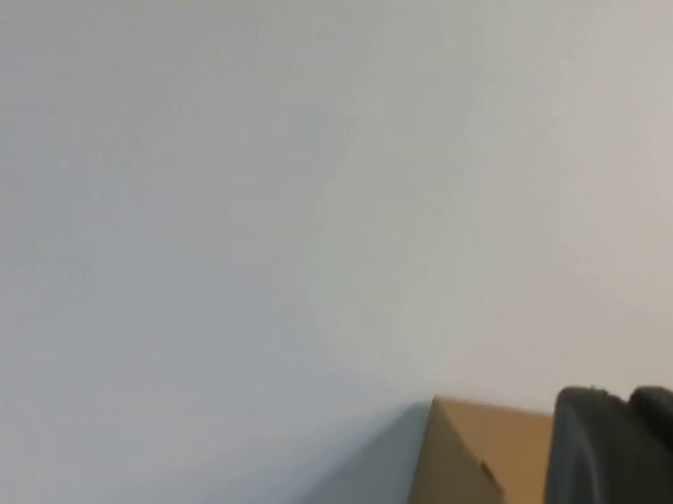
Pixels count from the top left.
Depth of pixel (150,425) from the viewer? approximately 715 millimeters
Depth estimate for pixel (348,96), please. approximately 652 millimeters
Taking depth into account, what's the distance between pixel (150,425) and pixel (115,296)? approximately 125 millimeters
